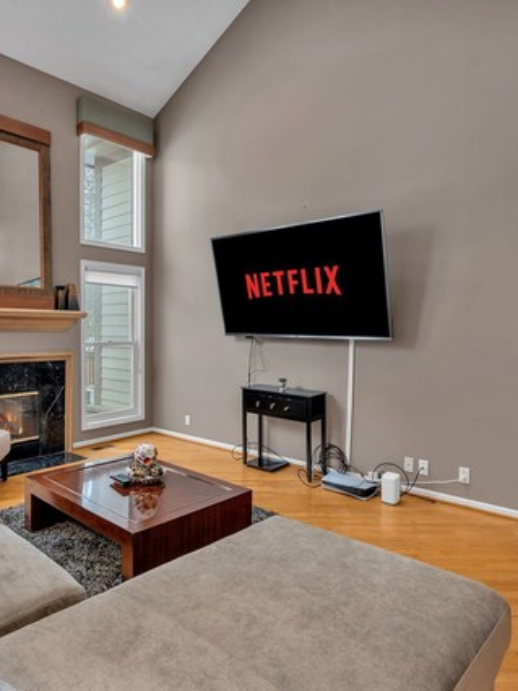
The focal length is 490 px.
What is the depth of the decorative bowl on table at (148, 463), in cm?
285.4
